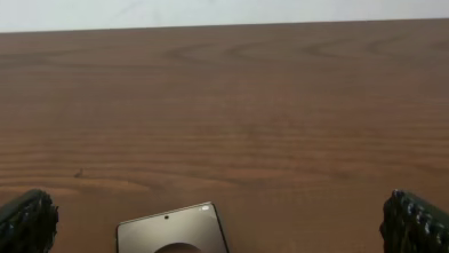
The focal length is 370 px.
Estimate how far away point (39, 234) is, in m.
0.089
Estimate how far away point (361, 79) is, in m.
0.461
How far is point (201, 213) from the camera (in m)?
0.287
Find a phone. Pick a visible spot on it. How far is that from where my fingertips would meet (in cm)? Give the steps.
Where the fingertips would meet: at (218, 212), depth ≈ 9.5 cm
Phone: at (169, 242), depth ≈ 26.6 cm
Ahead = object depth - fingertip depth = 26.6 - 9.5 = 17.1 cm
Right of the fingertips ≈ -3.7 cm
Down from the fingertips ≈ 8.2 cm
Distance = sqrt(ahead^2 + right^2 + down^2) = sqrt(17.1^2 + (-3.7)^2 + 8.2^2) = 19.3 cm
